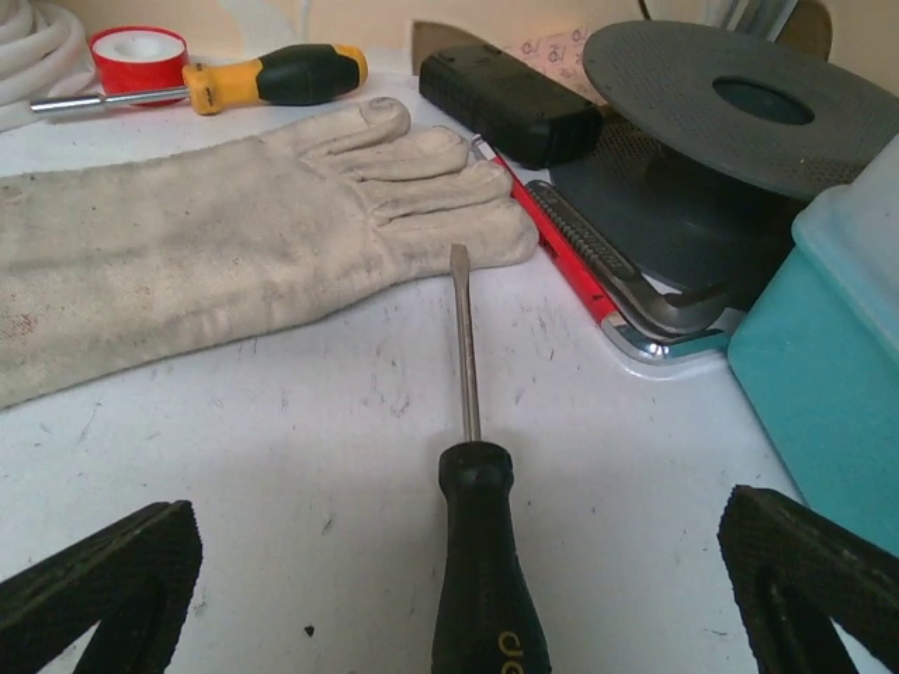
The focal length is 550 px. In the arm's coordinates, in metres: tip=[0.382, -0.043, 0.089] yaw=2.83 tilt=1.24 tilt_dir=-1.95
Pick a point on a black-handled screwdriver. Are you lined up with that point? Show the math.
Black-handled screwdriver: at (488, 632)
Going straight down, the gripper lands at: (403, 644)
Error right in the picture: about 0.018 m
Error up in the picture: about -0.003 m
Picture right, in the arm's axes = (cos(yaw), sin(yaw)) = (cos(2.83), sin(2.83)) = (-0.952, 0.307)
Picture up, in the arm's axes = (-sin(yaw), cos(yaw)) = (-0.307, -0.952)
Move = error right * picture right + error up * picture up = 0.018 * (-0.952, 0.307) + (-0.003) * (-0.307, -0.952) = (-0.016, 0.008) m
Target = tip + move = (0.382, -0.043) + (-0.016, 0.008) = (0.366, -0.035) m
Length of the move = sqrt((-0.016)^2 + 0.008^2) = 0.018 m
Lined up (within 0.02 m)? 0.018 < 0.02, so yes
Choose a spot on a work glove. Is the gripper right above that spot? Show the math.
Work glove: at (247, 238)
Going straight down, the gripper lands at: (403, 644)
Error right in the picture: about -0.075 m
Error up in the picture: about 0.139 m
Picture right, in the arm's axes = (cos(yaw), sin(yaw)) = (cos(2.83), sin(2.83)) = (-0.952, 0.307)
Picture up, in the arm's axes = (-sin(yaw), cos(yaw)) = (-0.307, -0.952)
Move = error right * picture right + error up * picture up = -0.075 * (-0.952, 0.307) + 0.139 * (-0.307, -0.952) = (0.029, -0.155) m
Target = tip + move = (0.382, -0.043) + (0.029, -0.155) = (0.411, -0.198) m
Length of the move = sqrt(0.029^2 + (-0.155)^2) = 0.158 m
Lined up (within 0.02 m)? 0.158 >= 0.02, so no
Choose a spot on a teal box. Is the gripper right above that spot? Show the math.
Teal box: at (812, 354)
Going straight down, the gripper lands at: (403, 644)
Error right in the picture: about 0.138 m
Error up in the picture: about 0.090 m
Picture right, in the arm's axes = (cos(yaw), sin(yaw)) = (cos(2.83), sin(2.83)) = (-0.952, 0.307)
Picture up, in the arm's axes = (-sin(yaw), cos(yaw)) = (-0.307, -0.952)
Move = error right * picture right + error up * picture up = 0.138 * (-0.952, 0.307) + 0.090 * (-0.307, -0.952) = (-0.159, -0.043) m
Target = tip + move = (0.382, -0.043) + (-0.159, -0.043) = (0.223, -0.086) m
Length of the move = sqrt((-0.159)^2 + (-0.043)^2) = 0.165 m
Lined up (within 0.02 m)? 0.165 >= 0.02, so no
